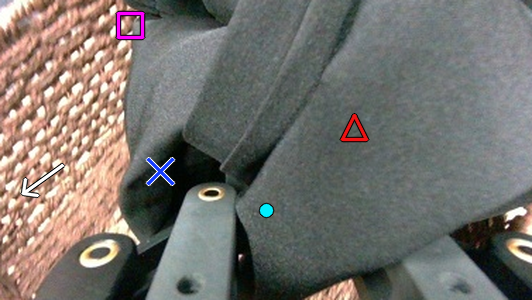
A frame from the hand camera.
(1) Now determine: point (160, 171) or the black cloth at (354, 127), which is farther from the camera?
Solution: Point (160, 171)
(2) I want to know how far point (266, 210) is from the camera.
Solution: 7.0 cm
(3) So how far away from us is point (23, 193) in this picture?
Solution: 20.8 cm
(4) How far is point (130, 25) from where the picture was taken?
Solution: 21.6 cm
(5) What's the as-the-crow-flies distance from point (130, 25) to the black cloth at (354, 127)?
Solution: 21.0 cm
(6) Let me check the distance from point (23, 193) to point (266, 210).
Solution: 22.0 cm
